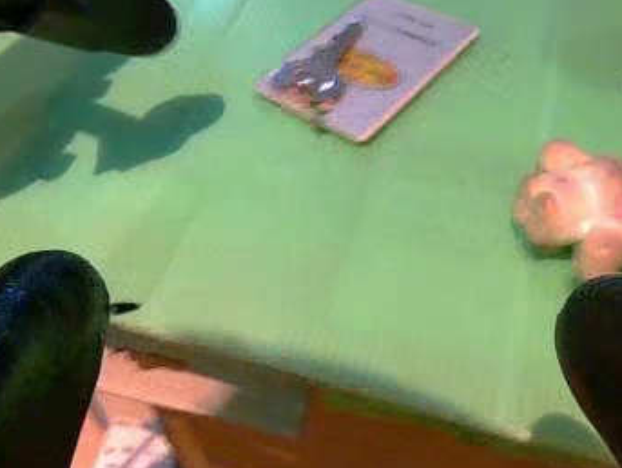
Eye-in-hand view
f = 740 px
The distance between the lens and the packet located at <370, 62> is 26.9 centimetres.
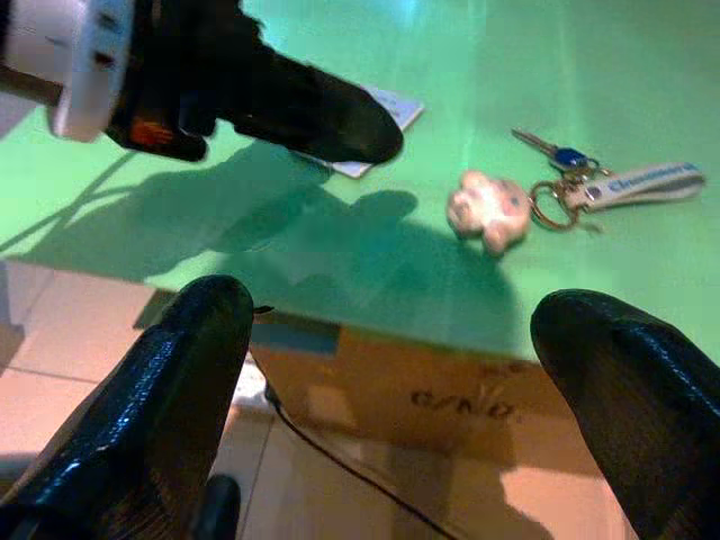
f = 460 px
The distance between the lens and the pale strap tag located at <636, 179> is 22.5 centimetres.
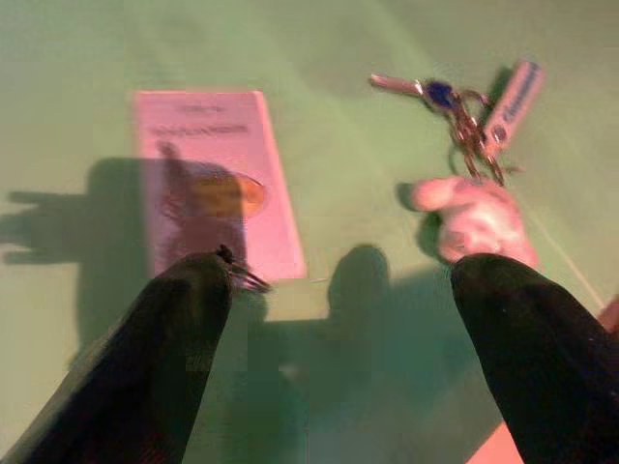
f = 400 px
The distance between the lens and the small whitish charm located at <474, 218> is 14.8 centimetres.
